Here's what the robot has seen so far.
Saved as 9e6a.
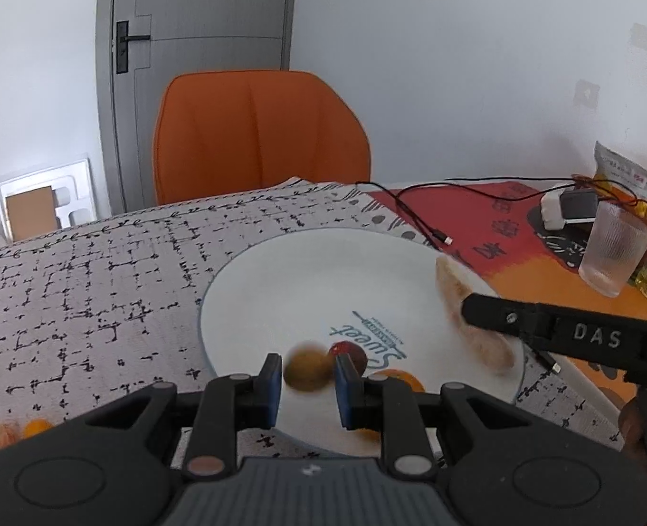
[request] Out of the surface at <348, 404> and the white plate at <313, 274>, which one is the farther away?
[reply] white plate at <313, 274>
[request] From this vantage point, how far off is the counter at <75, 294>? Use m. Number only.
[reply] 0.242
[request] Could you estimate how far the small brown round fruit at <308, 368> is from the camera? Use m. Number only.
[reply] 0.133
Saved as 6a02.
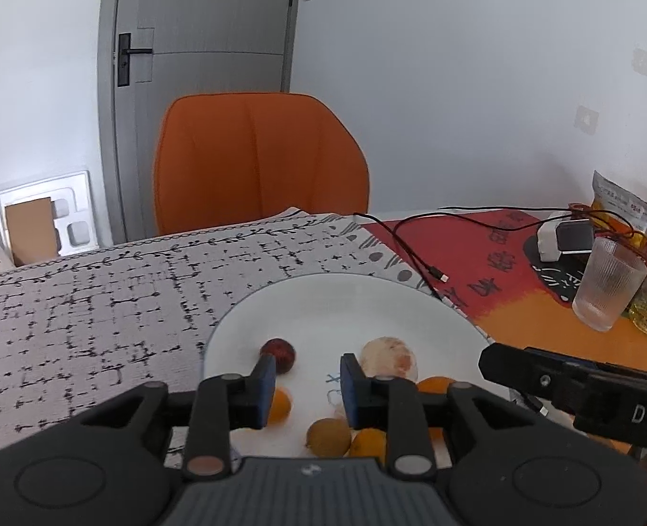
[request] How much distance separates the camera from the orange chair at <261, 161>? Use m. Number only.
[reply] 0.710
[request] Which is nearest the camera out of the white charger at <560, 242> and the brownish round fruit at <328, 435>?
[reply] brownish round fruit
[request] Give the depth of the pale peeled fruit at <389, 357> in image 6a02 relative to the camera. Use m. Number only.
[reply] 0.246
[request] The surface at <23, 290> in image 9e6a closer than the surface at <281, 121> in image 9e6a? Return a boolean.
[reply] true
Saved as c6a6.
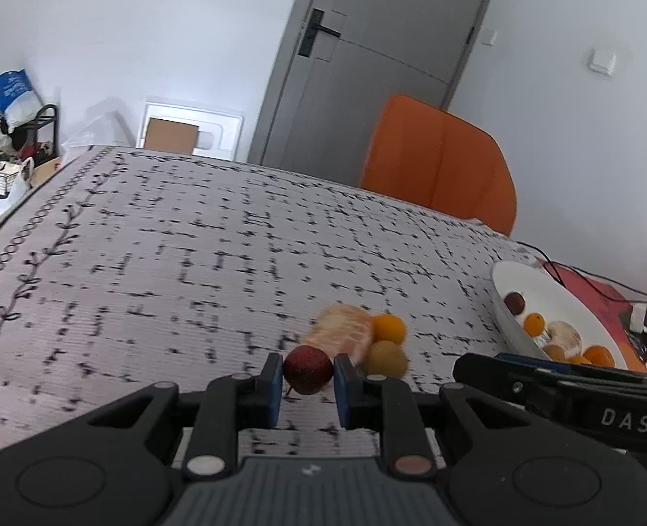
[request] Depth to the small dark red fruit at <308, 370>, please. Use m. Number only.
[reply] 0.133
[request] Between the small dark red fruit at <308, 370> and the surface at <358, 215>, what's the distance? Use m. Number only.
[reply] 0.292
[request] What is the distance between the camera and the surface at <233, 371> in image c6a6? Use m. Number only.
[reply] 0.182
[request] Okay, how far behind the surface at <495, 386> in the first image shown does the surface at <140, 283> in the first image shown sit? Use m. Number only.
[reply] 0.089
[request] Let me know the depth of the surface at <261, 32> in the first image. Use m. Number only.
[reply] 1.357
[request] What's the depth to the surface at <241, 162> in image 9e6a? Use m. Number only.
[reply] 0.666
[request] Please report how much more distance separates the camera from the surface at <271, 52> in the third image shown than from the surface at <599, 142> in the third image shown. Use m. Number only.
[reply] 0.544
